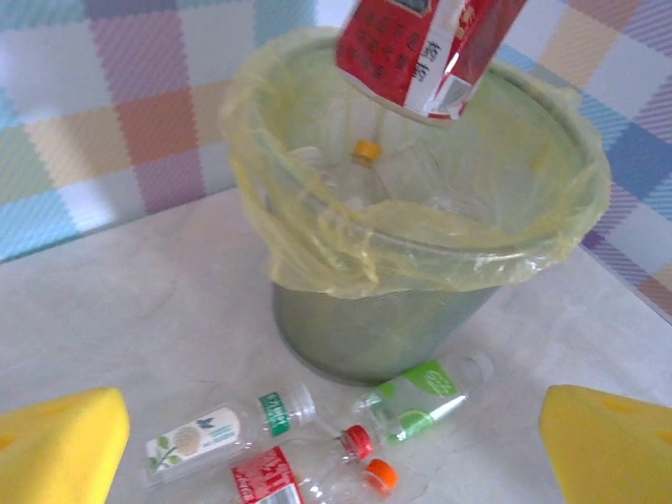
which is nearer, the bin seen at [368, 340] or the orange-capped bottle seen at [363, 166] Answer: The bin is closer.
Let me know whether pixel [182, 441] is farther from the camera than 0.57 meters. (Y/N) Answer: N
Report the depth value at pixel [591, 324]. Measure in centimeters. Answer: 56.4 centimeters, roughly.
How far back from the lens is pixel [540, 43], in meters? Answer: About 0.658 meters from the camera.
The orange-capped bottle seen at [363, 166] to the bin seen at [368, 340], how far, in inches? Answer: Roughly 7.8 inches.
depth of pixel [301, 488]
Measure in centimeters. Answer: About 34.8 centimeters from the camera.
